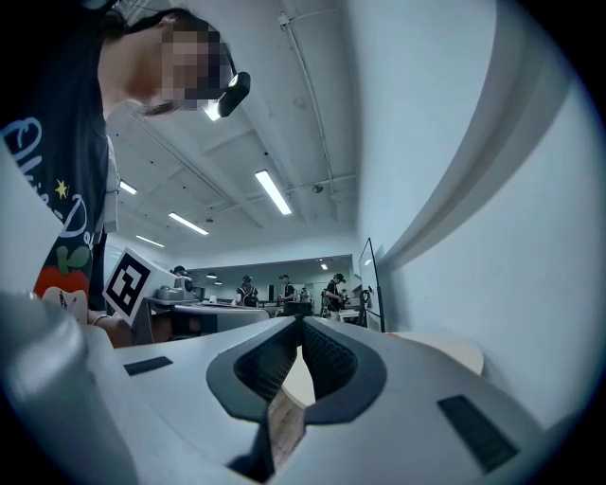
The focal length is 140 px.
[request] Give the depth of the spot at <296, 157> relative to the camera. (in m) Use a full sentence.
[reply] Looking through the camera, the spot at <296, 157> is about 2.32 metres away.
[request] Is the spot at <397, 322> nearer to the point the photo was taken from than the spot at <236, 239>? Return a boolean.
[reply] true
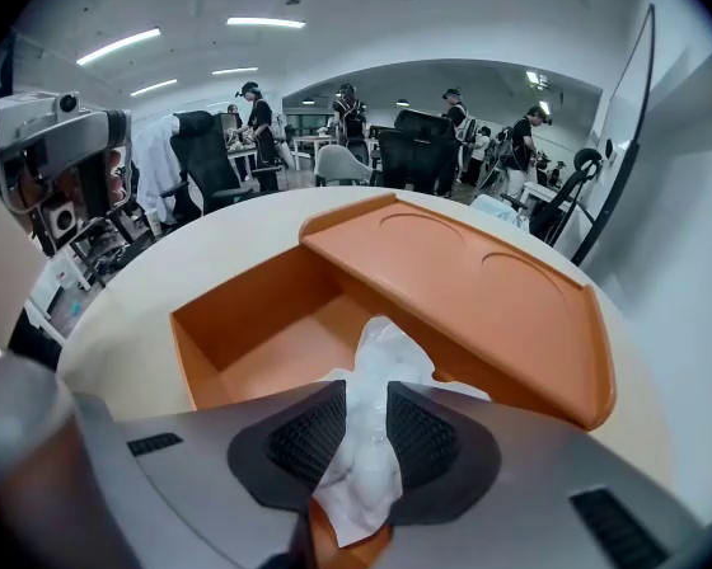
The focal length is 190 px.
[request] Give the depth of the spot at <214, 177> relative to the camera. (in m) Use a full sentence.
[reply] Looking through the camera, the spot at <214, 177> is about 1.02 metres away.
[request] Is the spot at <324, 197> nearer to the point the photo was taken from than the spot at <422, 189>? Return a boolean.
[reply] true
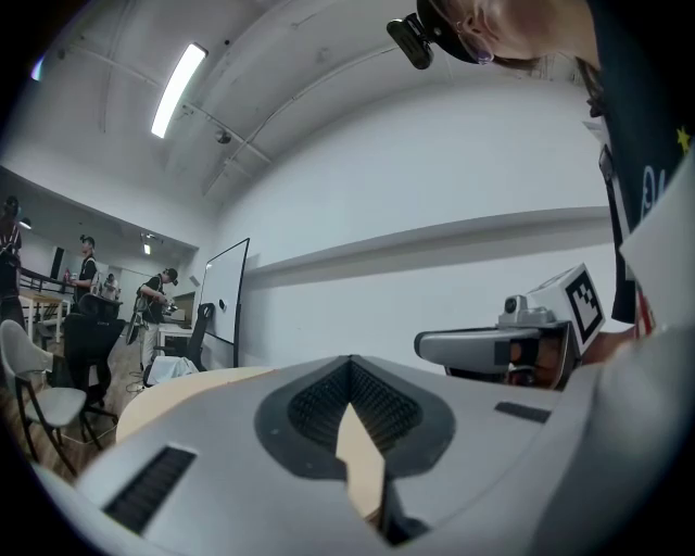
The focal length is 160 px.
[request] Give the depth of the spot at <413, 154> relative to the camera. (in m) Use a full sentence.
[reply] Looking through the camera, the spot at <413, 154> is about 0.85 metres away.
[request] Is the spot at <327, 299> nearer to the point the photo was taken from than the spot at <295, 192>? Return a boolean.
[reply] true
